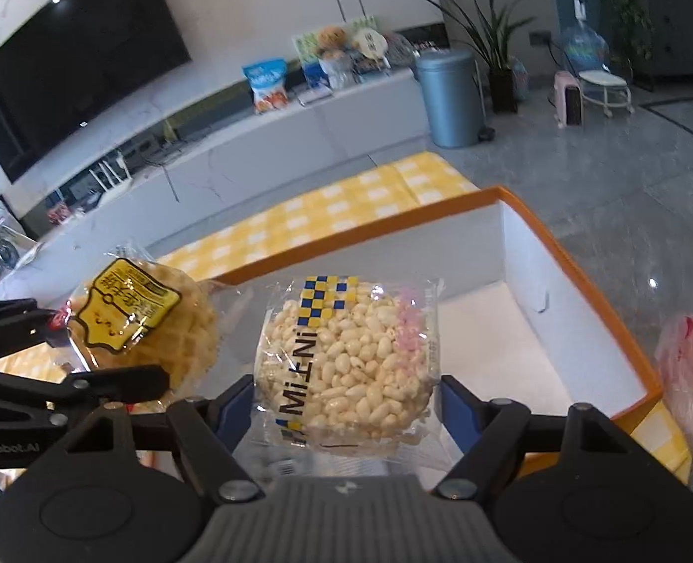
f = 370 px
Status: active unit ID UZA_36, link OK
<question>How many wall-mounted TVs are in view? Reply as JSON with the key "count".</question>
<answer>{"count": 1}</answer>
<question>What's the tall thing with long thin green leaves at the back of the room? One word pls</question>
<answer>Plant</answer>
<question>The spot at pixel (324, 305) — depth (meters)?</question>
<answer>0.147 metres.</answer>
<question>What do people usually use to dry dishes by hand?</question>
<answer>A dish towel</answer>
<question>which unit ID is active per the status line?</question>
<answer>UZA_36</answer>
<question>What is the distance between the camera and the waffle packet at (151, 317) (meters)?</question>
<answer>0.161 metres.</answer>
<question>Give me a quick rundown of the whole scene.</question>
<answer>A gripper is holding a clear packet of puffed, pale snack pieces over a white box with an orange-brown rim, and another black gripper on the left is by a wrapped waffle. The box sits on a yellow and white checked cloth. Behind it is a living room with a TV, a long white cabinet, a plant and a grey tiled floor.</answer>
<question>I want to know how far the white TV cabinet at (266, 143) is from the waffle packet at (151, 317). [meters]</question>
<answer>1.470 metres.</answer>
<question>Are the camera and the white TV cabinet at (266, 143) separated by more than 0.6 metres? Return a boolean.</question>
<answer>True</answer>
